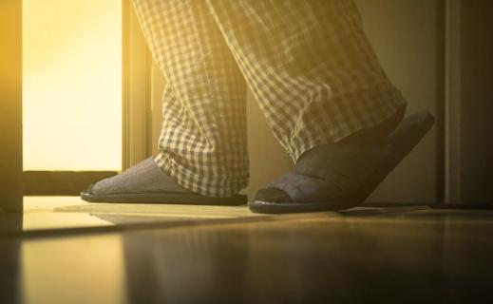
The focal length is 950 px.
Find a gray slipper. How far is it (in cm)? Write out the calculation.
Pixel: (341, 173)
Edge pixels: (254, 211), (432, 123)
Span in pixels = √((432 - 254)² + (211 - 123)²) = 199 px
Physical span ≈ 26.3 cm
Depth = focal length × physical span / span in pixels = 950 × 26.3 / 199 = 125.6 cm
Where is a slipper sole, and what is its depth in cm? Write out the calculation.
Pixel: (394, 158)
Edge pixels: (252, 211), (434, 120)
Span in pixels = √((434 - 252)² + (211 - 120)²) = 203 px
Physical span ≈ 27.7 cm
Depth = focal length × physical span / span in pixels = 950 × 27.7 / 203 = 129.6 cm
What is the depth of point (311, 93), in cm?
128.5
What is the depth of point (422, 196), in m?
1.644
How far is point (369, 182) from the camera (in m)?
1.268
